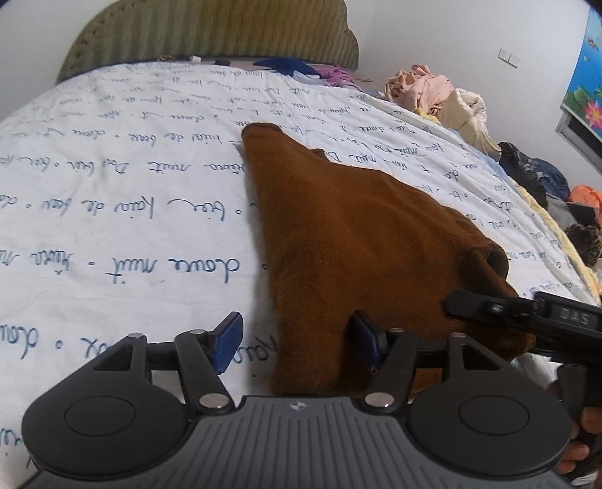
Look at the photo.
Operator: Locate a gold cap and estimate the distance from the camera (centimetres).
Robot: Gold cap not visible.
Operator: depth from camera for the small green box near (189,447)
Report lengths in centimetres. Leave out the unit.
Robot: No small green box in this image.
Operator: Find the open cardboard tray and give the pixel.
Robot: Not in frame.
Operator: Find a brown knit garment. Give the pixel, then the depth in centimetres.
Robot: (349,233), 18.7cm
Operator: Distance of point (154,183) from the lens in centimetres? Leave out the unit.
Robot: 23.4
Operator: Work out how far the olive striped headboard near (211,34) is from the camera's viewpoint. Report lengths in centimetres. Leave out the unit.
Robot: 96.7
